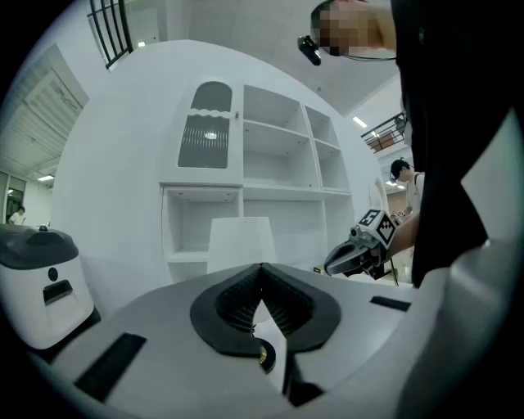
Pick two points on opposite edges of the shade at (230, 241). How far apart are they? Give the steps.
Physical size ≈ 11.7 cm
Edge pixels: (208, 246), (271, 235)
Apparent size = √((271 − 208)² + (246 − 235)²) = 64 px
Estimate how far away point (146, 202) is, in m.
0.362
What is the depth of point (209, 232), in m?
0.598
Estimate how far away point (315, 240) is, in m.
0.831
